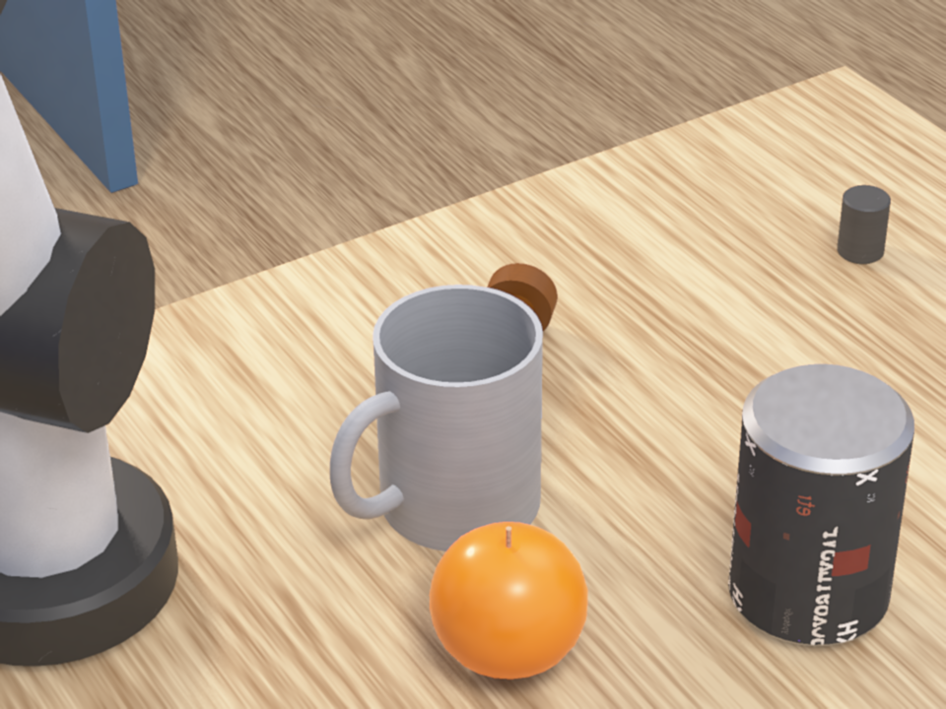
**Question:** Between the cylinder at (863,224) and the can at (819,503), what's closest to the camera? Answer in JSON.
**Answer:** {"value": "can"}

**Question:** Which would the camera see as farther away: the surface at (248,283) or the mug at (449,428)? Answer in JSON.
**Answer:** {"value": "surface at (248,283)"}

**Question:** The surface at (328,419) or the surface at (23,451), which one's closer? Answer in JSON.
**Answer:** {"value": "surface at (23,451)"}

**Question:** Could you estimate how far the surface at (441,96) is from the camera, in centimeters? Answer in JSON.
**Answer:** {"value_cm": 280.8}

**Question:** Estimate the distance between the camera and the surface at (391,417). Answer in centimeters. Answer in JSON.
**Answer:** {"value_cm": 101.5}

**Question:** Find the depth of the surface at (824,204). Answer in centimeters. Answer in JSON.
**Answer:** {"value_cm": 127.8}

